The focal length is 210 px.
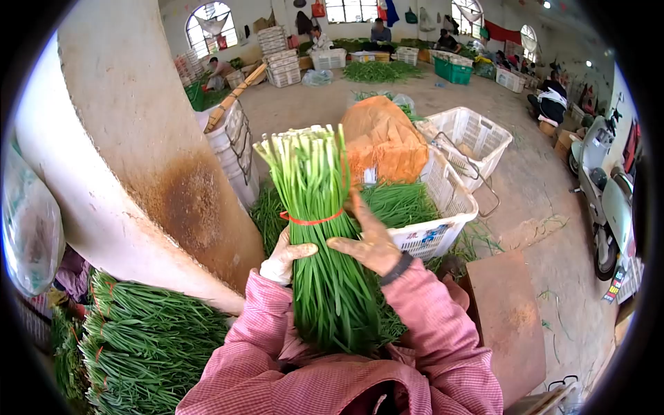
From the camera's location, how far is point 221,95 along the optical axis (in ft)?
10.888

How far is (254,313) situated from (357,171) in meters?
0.807

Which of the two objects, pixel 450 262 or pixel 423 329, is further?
pixel 450 262

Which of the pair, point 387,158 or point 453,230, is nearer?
point 453,230

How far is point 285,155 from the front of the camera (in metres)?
0.267

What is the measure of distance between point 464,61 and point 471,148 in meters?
2.153

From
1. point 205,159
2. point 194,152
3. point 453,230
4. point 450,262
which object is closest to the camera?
point 194,152

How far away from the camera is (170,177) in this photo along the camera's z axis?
383 mm

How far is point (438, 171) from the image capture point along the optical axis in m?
0.898

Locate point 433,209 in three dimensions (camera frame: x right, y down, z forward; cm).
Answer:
(52.1, -0.1, 94.2)

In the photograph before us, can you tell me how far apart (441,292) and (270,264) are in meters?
0.275

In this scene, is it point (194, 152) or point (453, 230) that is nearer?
point (194, 152)

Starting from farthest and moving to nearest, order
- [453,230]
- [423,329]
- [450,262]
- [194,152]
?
[450,262] > [453,230] > [194,152] > [423,329]

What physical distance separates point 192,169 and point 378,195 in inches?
32.19

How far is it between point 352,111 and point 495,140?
1071mm

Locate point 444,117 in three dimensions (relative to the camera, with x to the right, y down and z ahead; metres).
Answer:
(0.803, -0.621, 1.173)

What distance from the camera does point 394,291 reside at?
10.72 inches

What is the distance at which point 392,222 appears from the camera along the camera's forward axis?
887mm

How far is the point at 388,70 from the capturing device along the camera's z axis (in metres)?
2.545

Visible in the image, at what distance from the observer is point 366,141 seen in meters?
0.960

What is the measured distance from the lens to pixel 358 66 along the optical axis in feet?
8.761

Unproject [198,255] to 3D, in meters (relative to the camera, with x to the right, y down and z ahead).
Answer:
(-0.312, 0.113, 0.444)

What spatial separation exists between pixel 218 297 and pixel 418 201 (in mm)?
968
